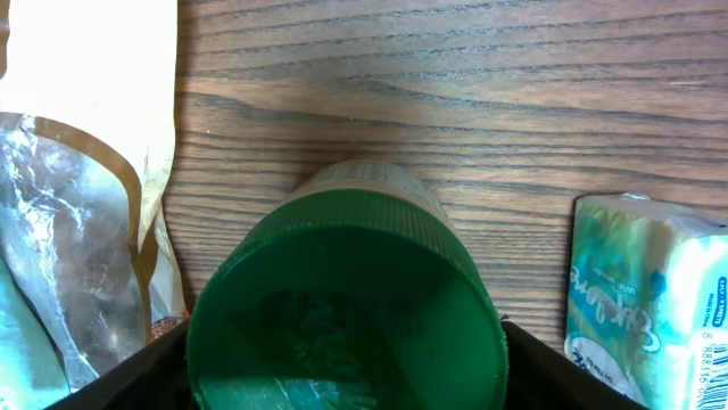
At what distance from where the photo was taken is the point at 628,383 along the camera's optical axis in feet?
0.400

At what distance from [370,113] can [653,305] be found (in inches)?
4.41

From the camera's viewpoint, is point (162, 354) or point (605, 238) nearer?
point (162, 354)

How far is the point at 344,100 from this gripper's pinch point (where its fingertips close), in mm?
89

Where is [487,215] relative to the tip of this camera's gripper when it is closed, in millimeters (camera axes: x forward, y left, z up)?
(56, -52, 30)

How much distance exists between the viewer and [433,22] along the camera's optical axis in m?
0.134

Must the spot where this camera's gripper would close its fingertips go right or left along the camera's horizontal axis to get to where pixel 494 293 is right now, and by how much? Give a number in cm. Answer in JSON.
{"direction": "right", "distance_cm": 5.8}

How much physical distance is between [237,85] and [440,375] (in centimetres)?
12.4

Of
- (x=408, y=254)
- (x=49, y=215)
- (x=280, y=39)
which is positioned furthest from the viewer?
(x=280, y=39)

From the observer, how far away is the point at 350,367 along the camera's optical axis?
0.246ft

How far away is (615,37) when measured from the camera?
5.20 inches

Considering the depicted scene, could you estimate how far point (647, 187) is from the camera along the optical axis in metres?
0.145

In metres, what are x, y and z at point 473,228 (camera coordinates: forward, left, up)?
(0.152, -0.047, -0.010)

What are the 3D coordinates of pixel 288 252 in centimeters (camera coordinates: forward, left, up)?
(6.8, 1.3, -0.9)

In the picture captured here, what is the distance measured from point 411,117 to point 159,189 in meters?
0.102

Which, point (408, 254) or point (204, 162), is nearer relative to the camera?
point (408, 254)

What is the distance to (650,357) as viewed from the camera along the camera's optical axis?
0.370ft

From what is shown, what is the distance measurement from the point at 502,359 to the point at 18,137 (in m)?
0.146

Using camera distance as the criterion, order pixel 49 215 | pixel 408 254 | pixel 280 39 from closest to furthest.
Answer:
pixel 408 254, pixel 49 215, pixel 280 39

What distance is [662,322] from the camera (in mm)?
108

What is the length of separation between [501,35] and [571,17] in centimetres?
2.5

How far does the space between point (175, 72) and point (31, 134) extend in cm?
5.2

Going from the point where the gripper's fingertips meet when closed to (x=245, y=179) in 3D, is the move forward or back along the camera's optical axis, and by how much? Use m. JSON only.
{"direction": "forward", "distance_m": 0.057}

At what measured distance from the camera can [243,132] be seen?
14.8 cm

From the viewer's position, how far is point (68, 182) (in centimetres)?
11.7

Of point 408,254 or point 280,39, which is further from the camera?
point 280,39

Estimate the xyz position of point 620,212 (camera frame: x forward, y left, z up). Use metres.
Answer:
(0.125, -0.089, -0.003)
